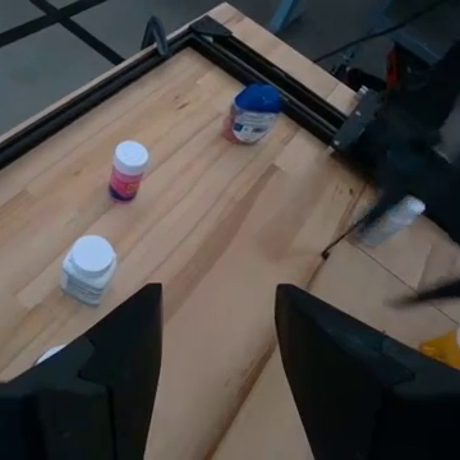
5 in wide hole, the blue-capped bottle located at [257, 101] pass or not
yes

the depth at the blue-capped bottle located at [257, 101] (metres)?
Along the camera's viewing axis, the blue-capped bottle located at [257, 101] is 0.583 m out.

